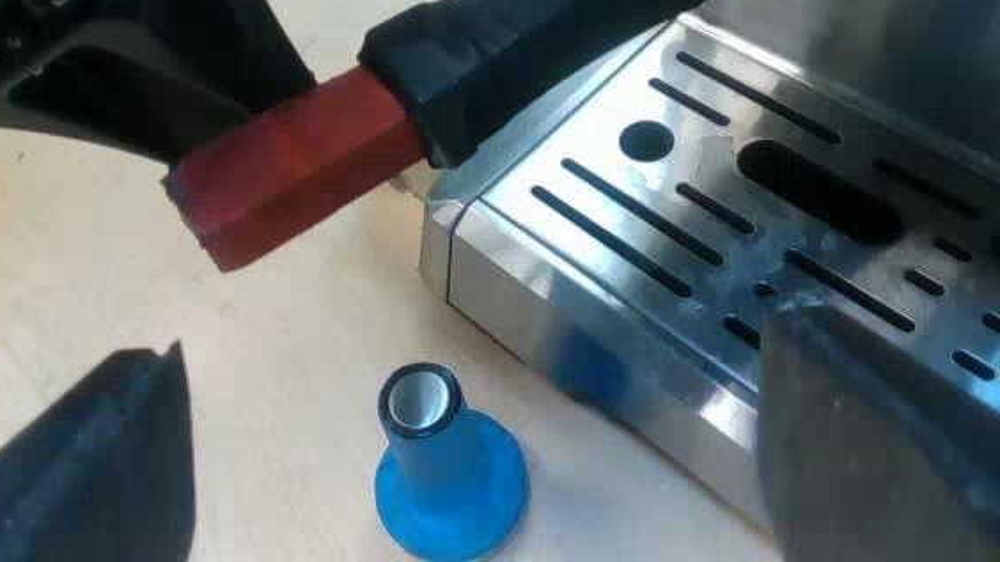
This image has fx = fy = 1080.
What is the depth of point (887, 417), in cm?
8.7
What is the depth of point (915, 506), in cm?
8.3
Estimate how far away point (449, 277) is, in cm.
38.5
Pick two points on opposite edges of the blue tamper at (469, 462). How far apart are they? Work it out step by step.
Actual size ≈ 4.9 cm
Edges: (378, 462), (525, 462)
Size in the image = 525 − 378 = 147 px
